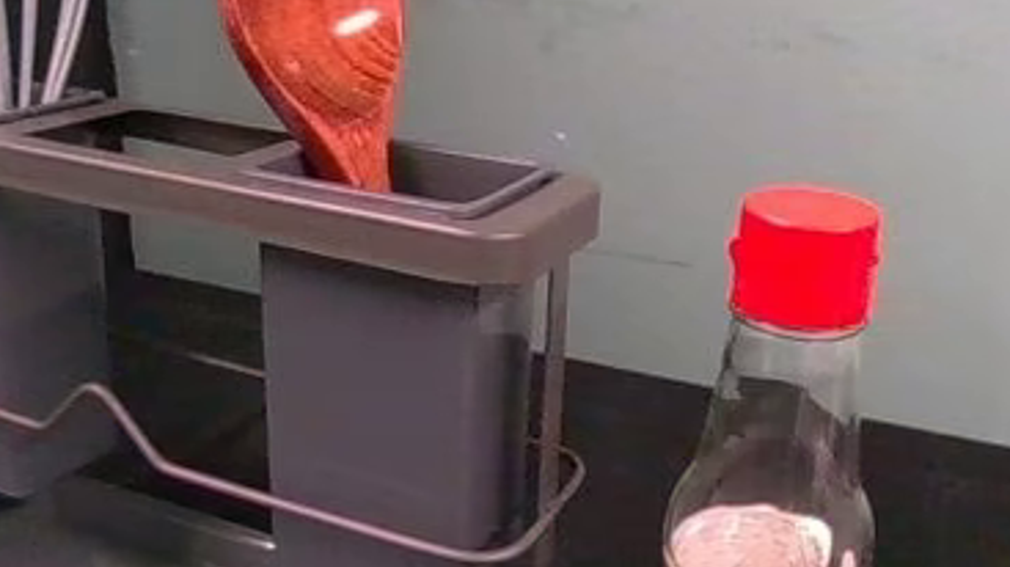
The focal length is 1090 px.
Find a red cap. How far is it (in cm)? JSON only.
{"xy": [804, 249], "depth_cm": 20.9}
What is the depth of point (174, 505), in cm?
37.9
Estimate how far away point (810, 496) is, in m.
0.22
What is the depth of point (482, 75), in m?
0.85
